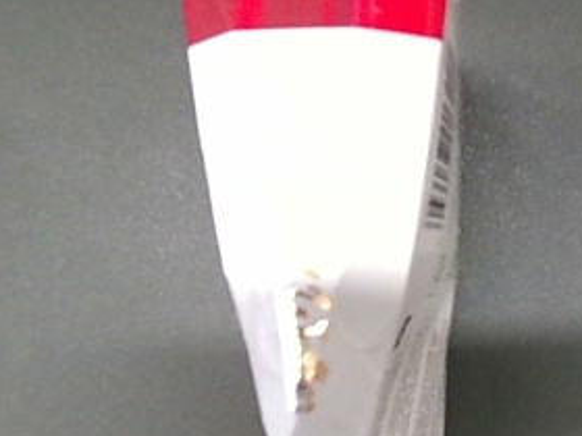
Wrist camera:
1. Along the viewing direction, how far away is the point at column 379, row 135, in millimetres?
110 mm
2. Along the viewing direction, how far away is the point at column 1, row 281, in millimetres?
238 mm
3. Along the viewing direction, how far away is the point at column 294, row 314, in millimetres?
108 mm
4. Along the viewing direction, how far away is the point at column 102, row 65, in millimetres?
237 mm
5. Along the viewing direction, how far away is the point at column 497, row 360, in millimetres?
213 mm
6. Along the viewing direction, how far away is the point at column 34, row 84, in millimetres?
240 mm
